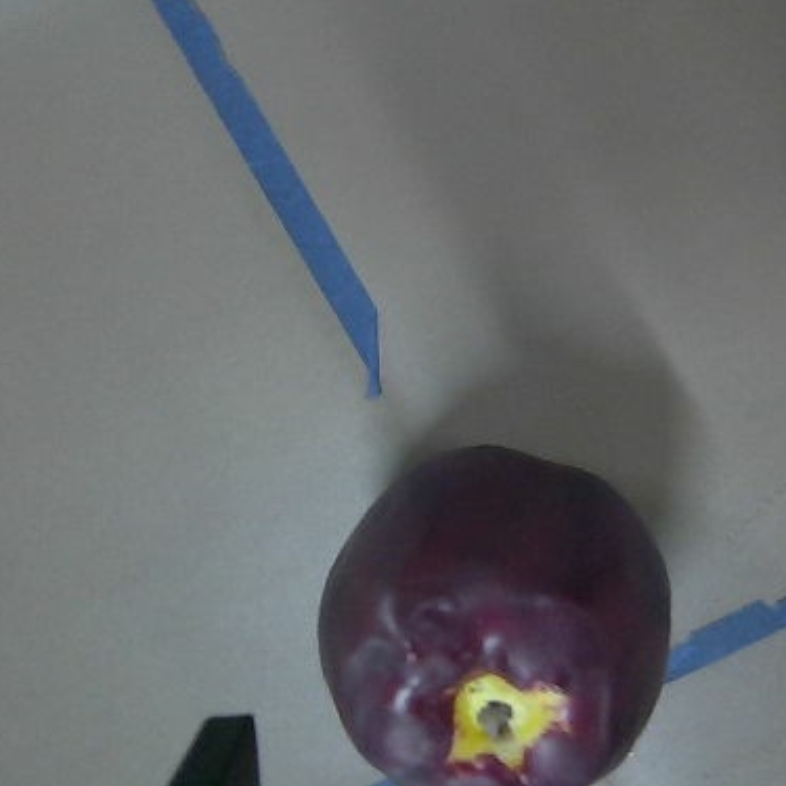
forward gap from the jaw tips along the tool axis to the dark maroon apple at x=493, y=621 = 2.1 centimetres
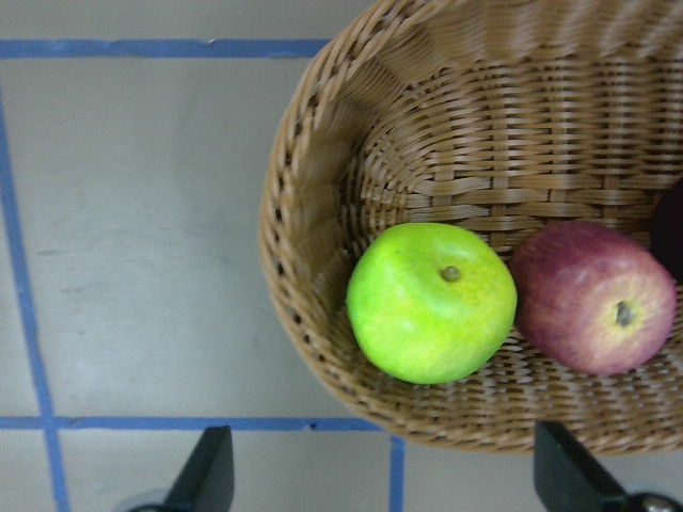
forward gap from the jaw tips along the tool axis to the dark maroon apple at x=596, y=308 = 7.8 centimetres
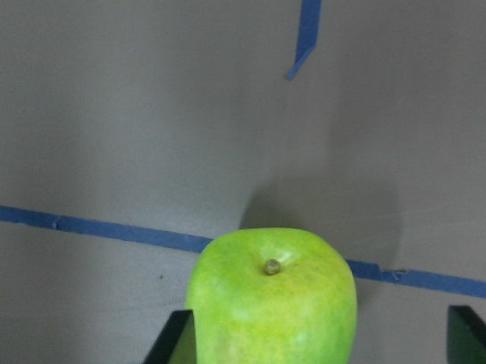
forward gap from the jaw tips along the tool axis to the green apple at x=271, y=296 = 0.9 centimetres
